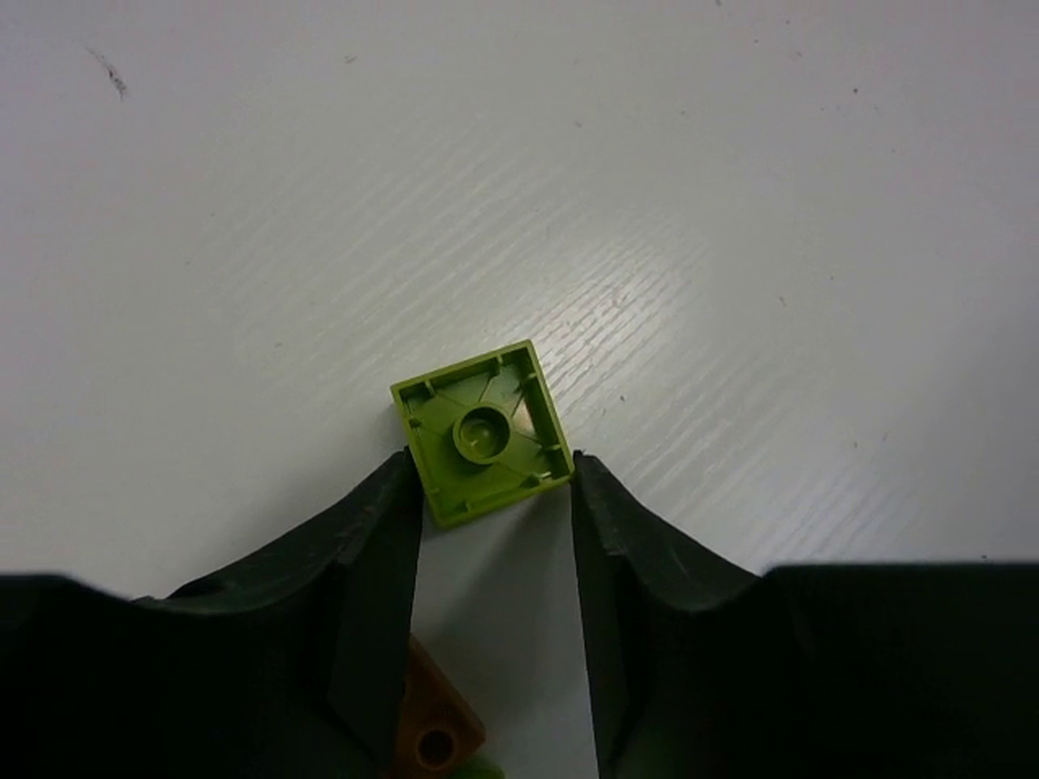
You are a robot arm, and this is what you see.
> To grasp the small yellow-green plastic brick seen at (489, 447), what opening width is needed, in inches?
1.2
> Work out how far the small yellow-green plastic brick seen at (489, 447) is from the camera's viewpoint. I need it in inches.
5.6
